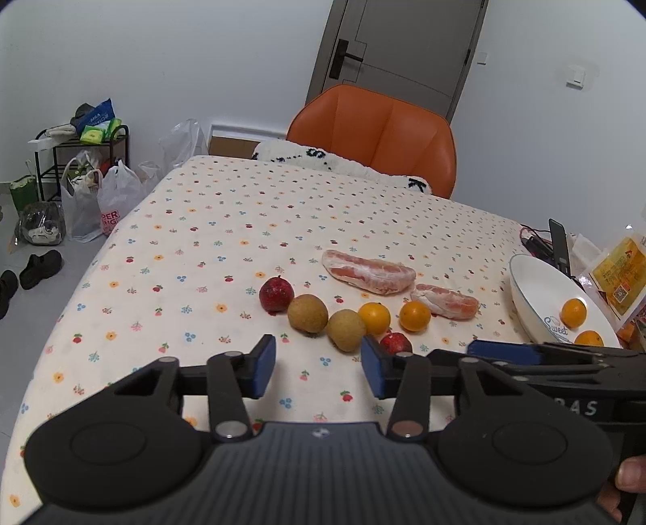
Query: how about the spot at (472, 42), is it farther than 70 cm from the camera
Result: Yes
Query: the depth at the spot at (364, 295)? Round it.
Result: 25 cm
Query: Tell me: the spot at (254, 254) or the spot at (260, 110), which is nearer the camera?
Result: The spot at (254, 254)
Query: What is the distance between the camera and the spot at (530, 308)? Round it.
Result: 23 cm
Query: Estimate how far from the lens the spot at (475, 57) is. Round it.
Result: 129 cm
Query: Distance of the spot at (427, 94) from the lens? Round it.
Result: 147 cm
